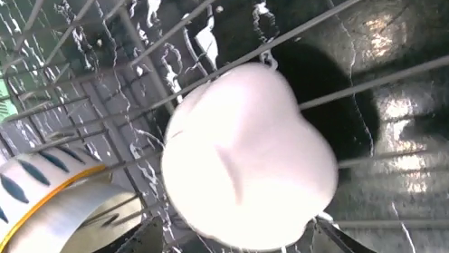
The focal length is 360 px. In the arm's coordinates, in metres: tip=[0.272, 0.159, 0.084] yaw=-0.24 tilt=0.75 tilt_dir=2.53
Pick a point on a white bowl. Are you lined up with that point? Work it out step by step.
White bowl: pixel (27, 181)
Spot straight below the gripper: (248, 216)
Gap right in the image: about -0.160 m
Gap up in the image: about -0.034 m (measured in the arm's xy plane; from this camera angle, the point appears above the landing spot)
Image right, in the arm's axes = (cos(yaw), sin(yaw)) = (cos(-0.24), sin(-0.24)) = (0.971, -0.238)
Image up, in the arm's axes = (-sin(yaw), cos(yaw)) = (0.238, 0.971)
Move = gap right * image right + gap up * image up = -0.160 * (0.971, -0.238) + (-0.034) * (0.238, 0.971) = (-0.163, 0.005) m
New position = tip + move = (0.272, 0.159) + (-0.163, 0.005) = (0.109, 0.164) m
Distance to move = sqrt((-0.163)^2 + 0.005^2) = 0.163 m
Lined up (within 0.02 m)? 0.163 >= 0.02, so no
